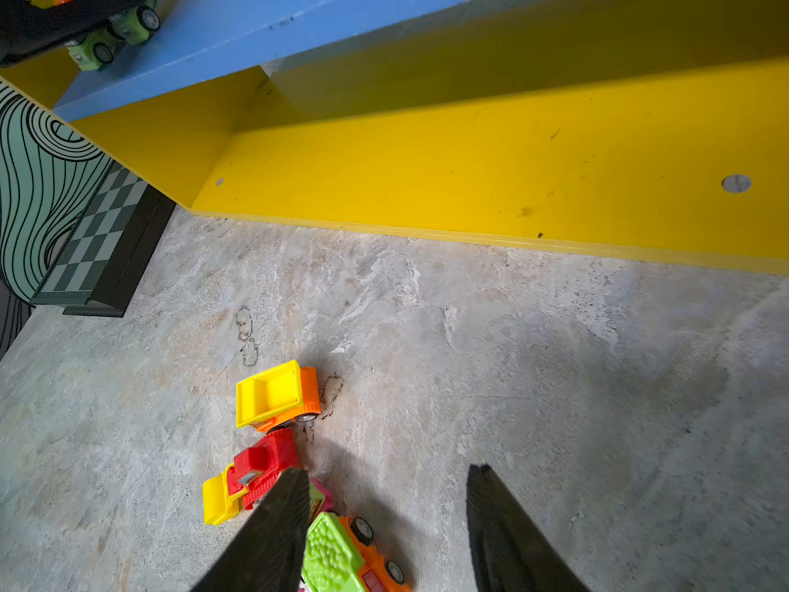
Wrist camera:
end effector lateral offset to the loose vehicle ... left by 6.3cm
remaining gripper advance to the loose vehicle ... 9.3cm
